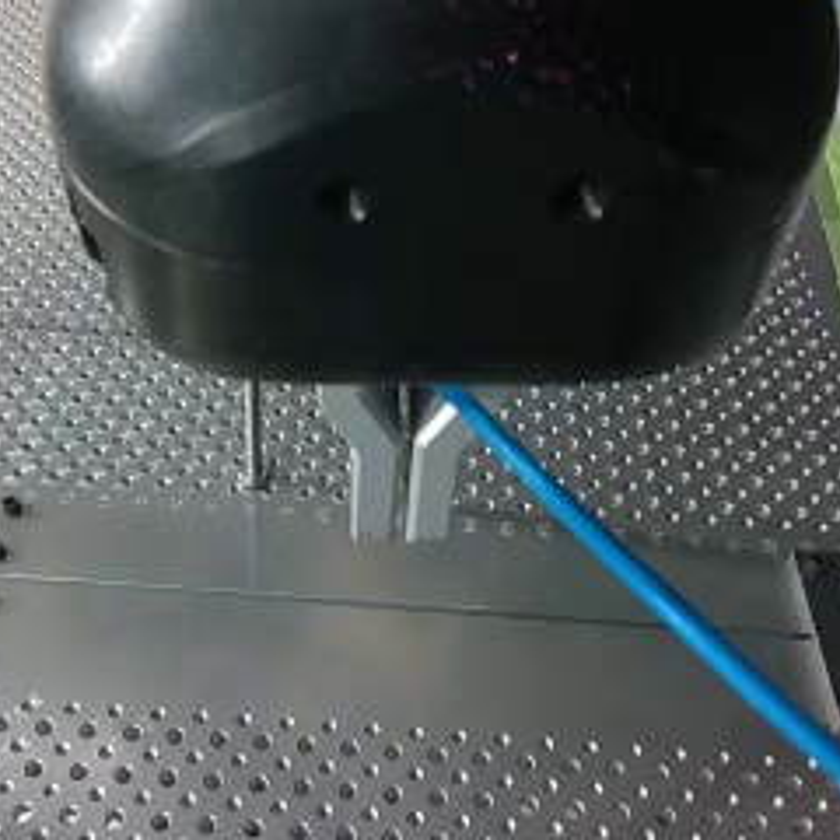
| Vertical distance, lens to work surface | 451 mm |
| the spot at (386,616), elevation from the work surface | 0 mm |
